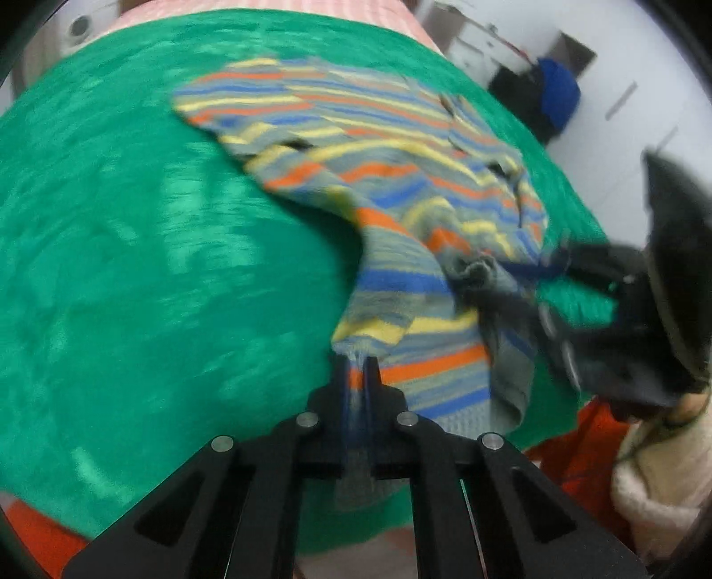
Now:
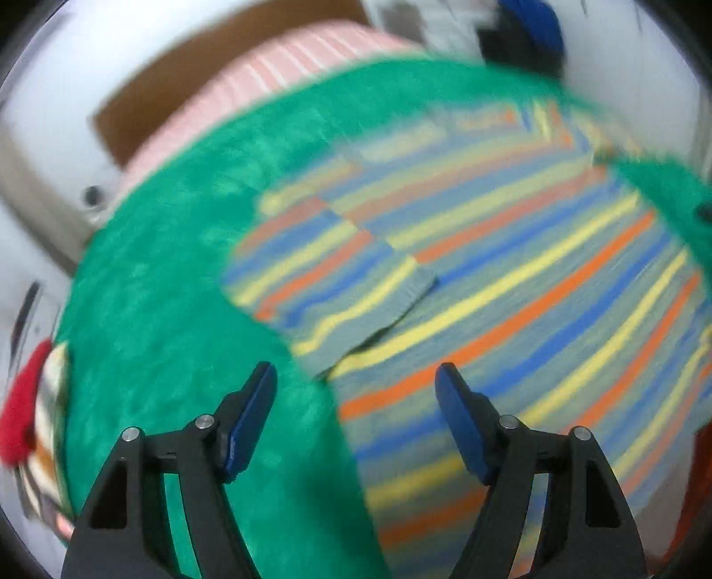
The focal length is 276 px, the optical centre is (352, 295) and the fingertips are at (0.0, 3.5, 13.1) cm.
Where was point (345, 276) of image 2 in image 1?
[275, 119]
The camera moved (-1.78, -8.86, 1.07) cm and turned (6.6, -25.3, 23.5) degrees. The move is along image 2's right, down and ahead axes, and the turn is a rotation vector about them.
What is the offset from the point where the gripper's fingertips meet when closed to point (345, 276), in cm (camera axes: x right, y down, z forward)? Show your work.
In image 1: (275, 119)
Lens distortion: too large to triangulate
Estimated depth ≈ 21.7 cm
Right of the camera = (x - centre x) × depth / focal length = (345 - 352) × 21.7 / 276 = -0.6 cm
Down from the camera = (y - centre y) × depth / focal length = (276 - 295) × 21.7 / 276 = -1.5 cm
Offset = (right, down, depth) - fingertips = (-0.6, -1.5, 21.7) - (0.0, 3.5, 13.1) = (-0.6, -5.0, 8.6) cm
Would closing now pinch that exact spot? no
